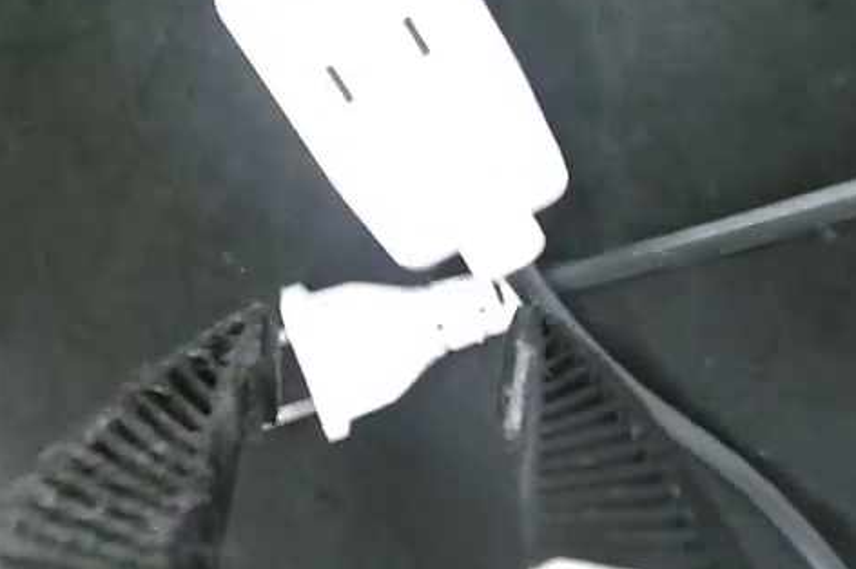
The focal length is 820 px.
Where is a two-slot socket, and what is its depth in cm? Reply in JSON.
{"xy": [408, 24], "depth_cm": 11.5}
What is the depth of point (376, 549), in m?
0.160
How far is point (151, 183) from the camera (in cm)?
14.3
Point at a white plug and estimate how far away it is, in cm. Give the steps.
Pixel: (365, 337)
Endpoints: (301, 368), (506, 287)
Apparent size = sqrt((506 - 301)^2 + (368 - 287)^2) = 220 px
True size: about 3.6 cm
Distance = focal length * true size / apparent size = 820 * 3.6 / 220 = 13.4 cm
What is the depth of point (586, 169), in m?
0.130
